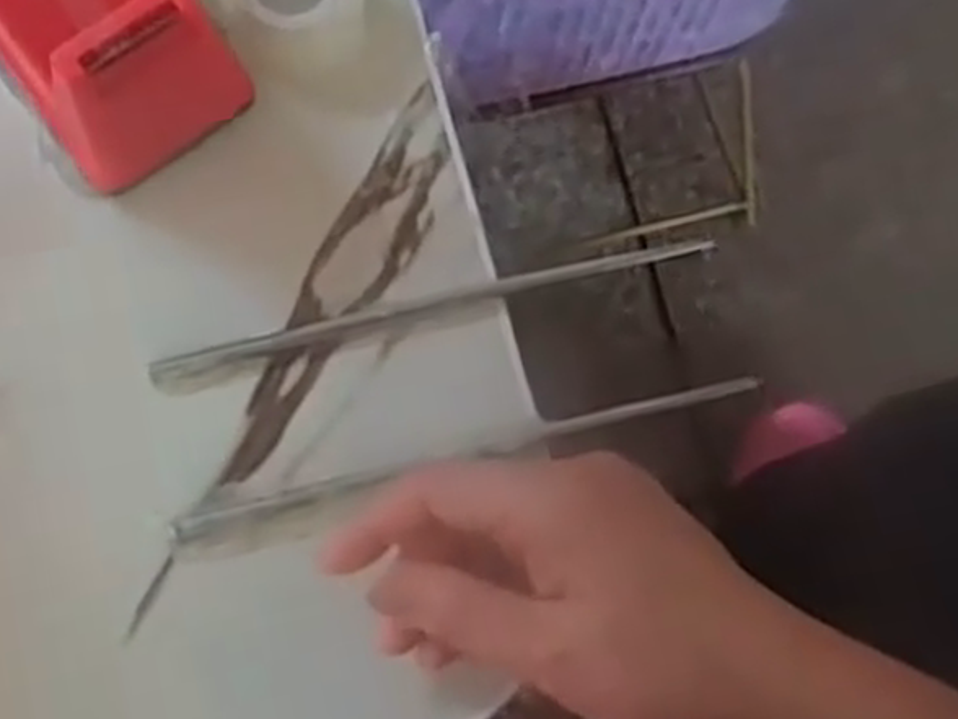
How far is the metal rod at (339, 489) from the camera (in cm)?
38.8
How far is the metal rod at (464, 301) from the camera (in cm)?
39.9
